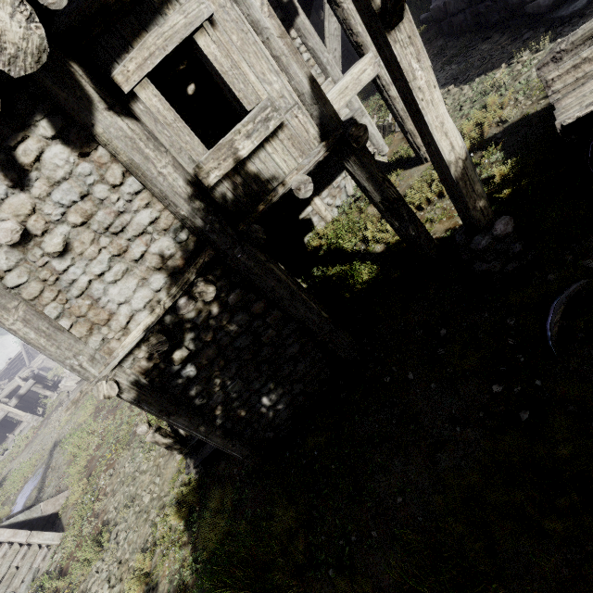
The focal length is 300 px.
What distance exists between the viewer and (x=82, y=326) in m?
4.07

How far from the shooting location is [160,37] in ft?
10.8

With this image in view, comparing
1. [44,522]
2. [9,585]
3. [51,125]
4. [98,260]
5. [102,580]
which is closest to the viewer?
[51,125]

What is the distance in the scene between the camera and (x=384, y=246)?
681 centimetres

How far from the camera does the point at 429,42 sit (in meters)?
11.1

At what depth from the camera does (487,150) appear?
614cm

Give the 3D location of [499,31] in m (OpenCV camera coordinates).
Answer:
(5.66, -7.39, 8.26)

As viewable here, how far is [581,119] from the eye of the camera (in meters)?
3.69

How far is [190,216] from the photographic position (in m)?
3.85

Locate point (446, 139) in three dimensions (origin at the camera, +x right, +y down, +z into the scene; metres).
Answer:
(1.72, -1.80, 3.40)

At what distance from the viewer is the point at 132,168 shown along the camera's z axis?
355 centimetres

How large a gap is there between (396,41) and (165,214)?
10.5 ft

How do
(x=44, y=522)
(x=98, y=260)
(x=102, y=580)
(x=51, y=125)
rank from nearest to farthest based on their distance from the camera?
(x=51, y=125) → (x=98, y=260) → (x=102, y=580) → (x=44, y=522)

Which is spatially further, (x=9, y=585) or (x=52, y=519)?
(x=52, y=519)

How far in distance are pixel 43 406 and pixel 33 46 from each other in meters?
33.5

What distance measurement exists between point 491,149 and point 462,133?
3.21 feet

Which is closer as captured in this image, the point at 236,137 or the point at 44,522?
the point at 236,137

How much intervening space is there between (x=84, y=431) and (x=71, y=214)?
15109mm

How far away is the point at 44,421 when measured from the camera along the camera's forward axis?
24.0 meters

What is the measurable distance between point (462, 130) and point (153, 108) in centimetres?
647

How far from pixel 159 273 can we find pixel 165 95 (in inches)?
226

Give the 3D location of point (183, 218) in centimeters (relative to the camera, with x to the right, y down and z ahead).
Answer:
(-147, -102, 388)
